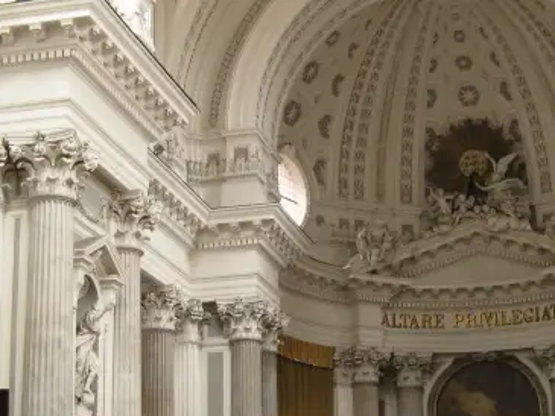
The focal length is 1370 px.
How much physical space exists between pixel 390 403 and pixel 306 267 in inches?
171

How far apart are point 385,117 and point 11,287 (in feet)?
54.5

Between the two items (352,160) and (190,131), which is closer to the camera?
(190,131)

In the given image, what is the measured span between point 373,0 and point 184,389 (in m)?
9.30

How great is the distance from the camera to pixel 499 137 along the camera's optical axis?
33.2 m

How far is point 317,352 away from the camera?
30.9 metres

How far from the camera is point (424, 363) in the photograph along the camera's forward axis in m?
31.9

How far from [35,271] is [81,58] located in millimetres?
3050

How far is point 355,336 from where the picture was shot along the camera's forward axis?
3154 centimetres

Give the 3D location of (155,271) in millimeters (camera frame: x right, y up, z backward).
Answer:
(-2153, -1118, -24222)

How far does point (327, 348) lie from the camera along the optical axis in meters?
31.2

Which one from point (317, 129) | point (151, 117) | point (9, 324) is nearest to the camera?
point (9, 324)

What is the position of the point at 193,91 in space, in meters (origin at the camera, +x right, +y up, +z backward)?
(-1.62, 2.24, -26.70)

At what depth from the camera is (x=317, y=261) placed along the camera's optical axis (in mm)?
30479

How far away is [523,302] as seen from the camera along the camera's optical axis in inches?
1249

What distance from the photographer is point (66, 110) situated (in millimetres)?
18504

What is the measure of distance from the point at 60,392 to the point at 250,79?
441 inches

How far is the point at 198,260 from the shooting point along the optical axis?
2667cm

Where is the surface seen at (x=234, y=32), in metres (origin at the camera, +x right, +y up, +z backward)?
(-0.84, 3.48, -27.44)

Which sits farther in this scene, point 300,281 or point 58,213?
point 300,281

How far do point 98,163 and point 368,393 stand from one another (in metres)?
13.9

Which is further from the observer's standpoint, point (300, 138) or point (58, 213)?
point (300, 138)

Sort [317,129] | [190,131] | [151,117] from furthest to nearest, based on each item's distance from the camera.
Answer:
[317,129], [190,131], [151,117]
